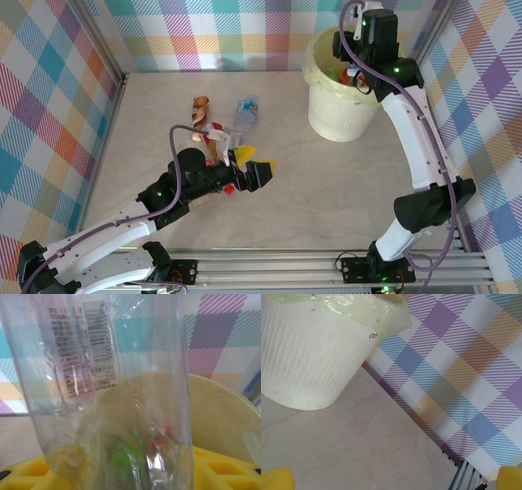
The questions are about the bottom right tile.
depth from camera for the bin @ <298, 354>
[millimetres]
355
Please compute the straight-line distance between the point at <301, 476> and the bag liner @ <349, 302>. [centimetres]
30.3
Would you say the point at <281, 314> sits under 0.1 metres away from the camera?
no
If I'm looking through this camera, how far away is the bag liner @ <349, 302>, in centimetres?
30.4
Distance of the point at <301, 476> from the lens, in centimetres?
35.4
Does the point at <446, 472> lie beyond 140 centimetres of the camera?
no
